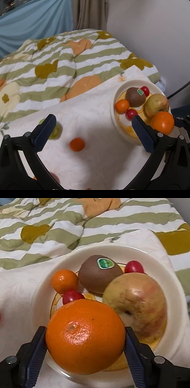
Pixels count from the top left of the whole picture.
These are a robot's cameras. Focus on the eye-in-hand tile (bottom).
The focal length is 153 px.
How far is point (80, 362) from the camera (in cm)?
9.0
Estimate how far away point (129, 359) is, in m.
0.091
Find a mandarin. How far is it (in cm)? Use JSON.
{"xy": [64, 280], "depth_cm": 20.5}
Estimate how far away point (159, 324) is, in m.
0.133
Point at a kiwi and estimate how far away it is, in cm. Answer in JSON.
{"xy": [99, 273], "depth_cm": 19.1}
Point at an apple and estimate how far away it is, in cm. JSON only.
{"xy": [136, 308], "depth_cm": 13.1}
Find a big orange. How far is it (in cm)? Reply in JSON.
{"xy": [85, 336], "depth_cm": 9.2}
